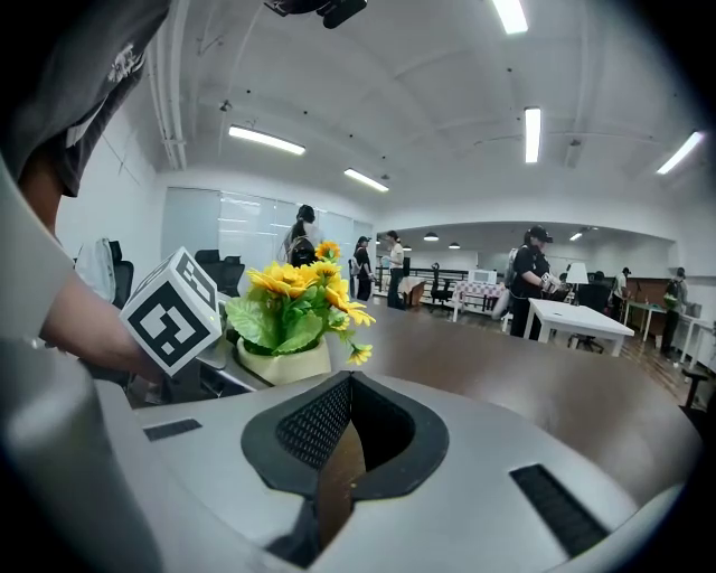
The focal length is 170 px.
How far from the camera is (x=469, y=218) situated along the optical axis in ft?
11.732

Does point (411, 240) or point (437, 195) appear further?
point (411, 240)

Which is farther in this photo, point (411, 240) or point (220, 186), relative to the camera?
point (411, 240)

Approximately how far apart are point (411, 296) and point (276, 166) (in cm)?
458.4

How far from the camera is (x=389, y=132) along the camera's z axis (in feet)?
9.213

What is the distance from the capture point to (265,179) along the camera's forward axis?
3136mm

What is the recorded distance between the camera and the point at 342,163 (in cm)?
397.6

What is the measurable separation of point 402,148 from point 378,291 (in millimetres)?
4343

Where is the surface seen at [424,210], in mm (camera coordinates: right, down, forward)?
(1940, -2172, 4426)

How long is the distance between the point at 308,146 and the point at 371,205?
9.262ft

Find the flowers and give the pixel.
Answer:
(294,311)

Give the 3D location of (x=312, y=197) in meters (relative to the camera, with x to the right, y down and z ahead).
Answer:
(-1.151, -2.305, 4.003)

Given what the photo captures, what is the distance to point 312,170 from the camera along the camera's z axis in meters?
3.794

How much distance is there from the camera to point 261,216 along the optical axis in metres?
3.265

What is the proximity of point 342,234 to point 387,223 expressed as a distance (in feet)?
5.412

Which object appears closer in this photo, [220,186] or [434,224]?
[220,186]

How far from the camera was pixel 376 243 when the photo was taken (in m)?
5.712

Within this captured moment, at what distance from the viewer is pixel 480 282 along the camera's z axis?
292.2 centimetres
